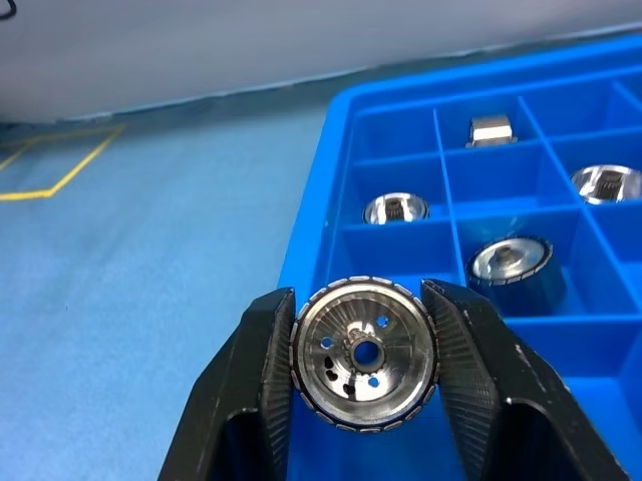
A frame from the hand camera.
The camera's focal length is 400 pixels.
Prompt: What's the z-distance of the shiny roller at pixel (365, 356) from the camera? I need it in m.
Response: The distance from the camera to the shiny roller at pixel (365, 356) is 0.100 m.

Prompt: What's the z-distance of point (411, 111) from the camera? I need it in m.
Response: The distance from the camera to point (411, 111) is 0.228 m.

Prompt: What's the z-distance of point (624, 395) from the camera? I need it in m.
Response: The distance from the camera to point (624, 395) is 0.131 m.

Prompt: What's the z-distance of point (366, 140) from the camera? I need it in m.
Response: The distance from the camera to point (366, 140) is 0.243 m.

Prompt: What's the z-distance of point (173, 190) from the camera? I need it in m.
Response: The distance from the camera to point (173, 190) is 0.334 m.

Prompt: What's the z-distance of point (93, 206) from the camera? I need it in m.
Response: The distance from the camera to point (93, 206) is 0.347 m.

